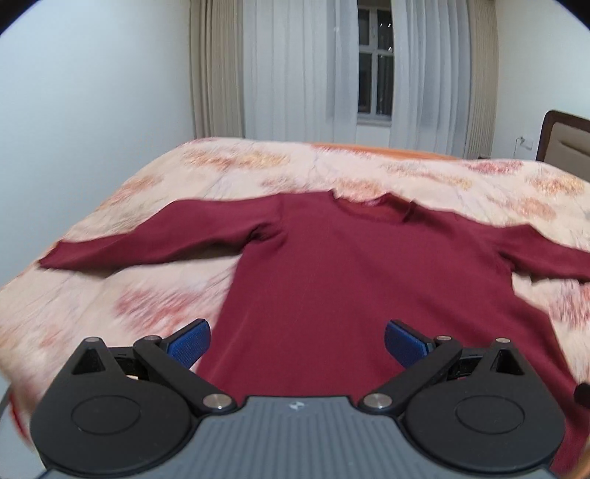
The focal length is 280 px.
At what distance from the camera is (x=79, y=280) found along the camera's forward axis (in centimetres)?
29.5

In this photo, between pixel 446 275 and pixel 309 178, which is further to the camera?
pixel 309 178

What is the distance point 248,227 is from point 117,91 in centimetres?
180.0

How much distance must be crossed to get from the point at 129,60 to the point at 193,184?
1714 millimetres

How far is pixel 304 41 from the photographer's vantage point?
2039 mm

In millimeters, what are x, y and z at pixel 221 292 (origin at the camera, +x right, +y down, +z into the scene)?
(-85, 39, 296)

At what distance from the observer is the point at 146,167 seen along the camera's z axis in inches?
26.78

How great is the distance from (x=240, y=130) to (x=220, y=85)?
54.6 cm

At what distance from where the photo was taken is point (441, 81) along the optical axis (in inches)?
82.63

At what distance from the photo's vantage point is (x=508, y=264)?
1.087ft

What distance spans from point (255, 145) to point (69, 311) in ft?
2.26

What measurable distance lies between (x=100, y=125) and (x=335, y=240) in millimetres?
1730

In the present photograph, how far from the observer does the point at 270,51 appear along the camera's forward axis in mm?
2104

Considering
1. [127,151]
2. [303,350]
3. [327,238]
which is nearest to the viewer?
[303,350]

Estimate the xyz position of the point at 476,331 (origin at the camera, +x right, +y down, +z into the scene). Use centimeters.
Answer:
(18.1, 7.5, 22.9)

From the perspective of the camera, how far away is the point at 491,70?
1.85m

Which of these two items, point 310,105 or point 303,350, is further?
point 310,105

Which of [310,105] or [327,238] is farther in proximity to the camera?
[310,105]

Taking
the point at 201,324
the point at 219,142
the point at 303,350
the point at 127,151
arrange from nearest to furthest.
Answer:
the point at 201,324, the point at 303,350, the point at 219,142, the point at 127,151

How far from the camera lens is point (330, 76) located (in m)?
2.23

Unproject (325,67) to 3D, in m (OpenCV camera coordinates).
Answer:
(0.259, -1.832, 2.177)

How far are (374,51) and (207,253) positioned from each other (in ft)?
11.34

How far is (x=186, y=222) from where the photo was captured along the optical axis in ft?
1.22
